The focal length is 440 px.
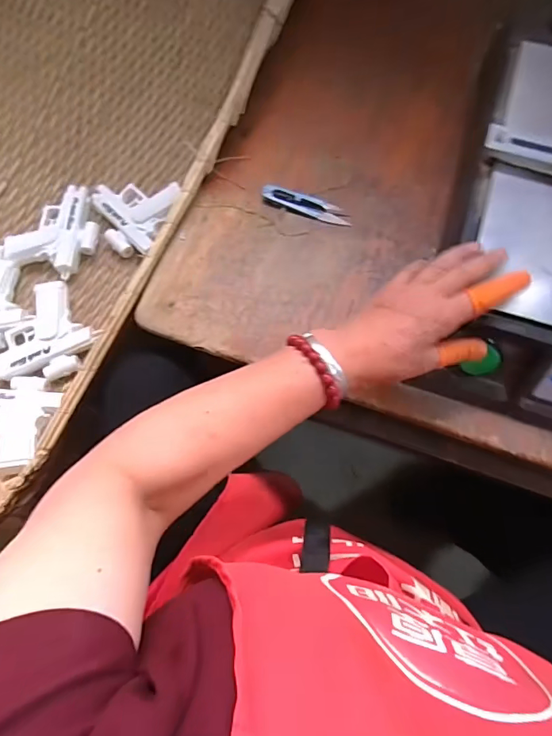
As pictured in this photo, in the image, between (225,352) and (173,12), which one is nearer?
(225,352)

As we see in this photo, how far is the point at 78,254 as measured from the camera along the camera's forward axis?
2.145 feet

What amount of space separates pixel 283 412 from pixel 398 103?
46.2cm

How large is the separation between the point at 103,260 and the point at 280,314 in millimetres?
344

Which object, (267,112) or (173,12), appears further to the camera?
(173,12)

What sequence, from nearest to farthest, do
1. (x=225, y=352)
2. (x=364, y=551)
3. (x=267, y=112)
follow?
(x=364, y=551)
(x=225, y=352)
(x=267, y=112)

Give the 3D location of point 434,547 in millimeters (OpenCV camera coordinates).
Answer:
(280, 318, 786)

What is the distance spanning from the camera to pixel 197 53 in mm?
714

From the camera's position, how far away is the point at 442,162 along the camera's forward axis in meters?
0.525

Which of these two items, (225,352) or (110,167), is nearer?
(225,352)

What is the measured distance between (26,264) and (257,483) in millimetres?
467

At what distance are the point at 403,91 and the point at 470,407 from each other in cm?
41.9

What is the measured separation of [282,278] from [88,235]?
35.4cm

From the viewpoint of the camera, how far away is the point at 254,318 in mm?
465

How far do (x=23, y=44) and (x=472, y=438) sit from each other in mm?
934

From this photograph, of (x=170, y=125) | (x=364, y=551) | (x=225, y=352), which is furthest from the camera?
(x=170, y=125)

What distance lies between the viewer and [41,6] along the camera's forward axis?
2.495 ft

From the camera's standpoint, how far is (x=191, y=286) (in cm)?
47.7

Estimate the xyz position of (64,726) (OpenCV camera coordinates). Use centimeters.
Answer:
(-6.8, 11.4, 14.2)

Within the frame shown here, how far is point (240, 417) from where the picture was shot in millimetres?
316

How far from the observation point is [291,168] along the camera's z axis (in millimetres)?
532

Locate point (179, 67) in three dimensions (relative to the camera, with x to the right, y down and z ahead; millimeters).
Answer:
(-156, -485, 717)

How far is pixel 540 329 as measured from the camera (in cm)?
37.8
